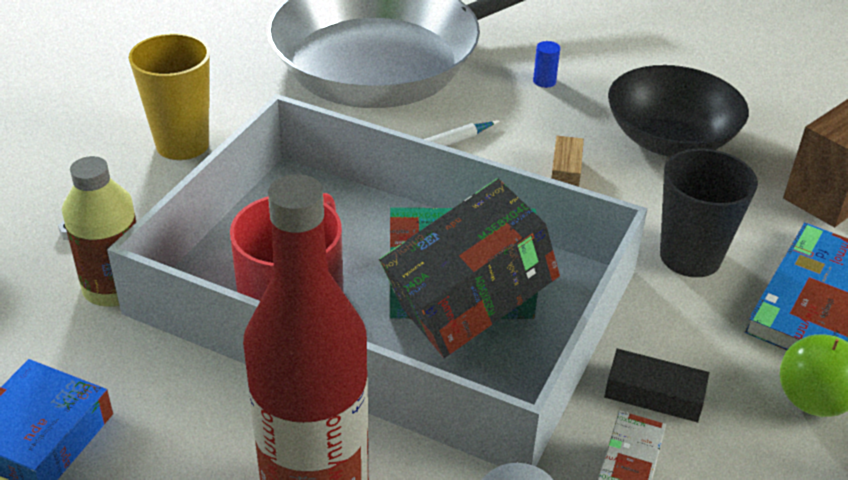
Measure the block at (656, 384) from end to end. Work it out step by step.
Real span ≈ 7.5 cm
Edges: (610, 372), (704, 397)
Span in the image = √((704 − 610)² + (397 − 372)²) = 97 px
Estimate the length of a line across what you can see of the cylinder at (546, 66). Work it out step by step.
Real span ≈ 5.1 cm
Edges: (544, 87), (549, 41)
Span in the image = √((549 − 544)² + (87 − 41)²) = 46 px
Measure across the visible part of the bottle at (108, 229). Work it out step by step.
Real span ≈ 5.5 cm
Edges: (69, 239), (136, 222)
Span in the image = √((136 − 69)² + (239 − 222)²) = 69 px
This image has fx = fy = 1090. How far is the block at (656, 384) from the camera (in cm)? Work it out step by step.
Depth = focal length × real span ÷ span in the image = 1090 × 7.5 ÷ 97 = 84.3 cm
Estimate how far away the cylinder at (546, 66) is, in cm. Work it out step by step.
Depth = focal length × real span ÷ span in the image = 1090 × 5.1 ÷ 46 = 120.8 cm
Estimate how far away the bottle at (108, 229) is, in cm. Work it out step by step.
Depth = focal length × real span ÷ span in the image = 1090 × 5.5 ÷ 69 = 86.9 cm
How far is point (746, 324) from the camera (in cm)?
95.3
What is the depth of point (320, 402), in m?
0.658
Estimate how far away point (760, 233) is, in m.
1.047
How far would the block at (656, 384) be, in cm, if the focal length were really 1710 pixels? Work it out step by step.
Depth = focal length × real span ÷ span in the image = 1710 × 7.5 ÷ 97 = 132.2 cm
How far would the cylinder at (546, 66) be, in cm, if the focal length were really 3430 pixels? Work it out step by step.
Depth = focal length × real span ÷ span in the image = 3430 × 5.1 ÷ 46 = 380.3 cm
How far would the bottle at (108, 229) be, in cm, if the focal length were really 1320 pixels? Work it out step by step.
Depth = focal length × real span ÷ span in the image = 1320 × 5.5 ÷ 69 = 105.2 cm
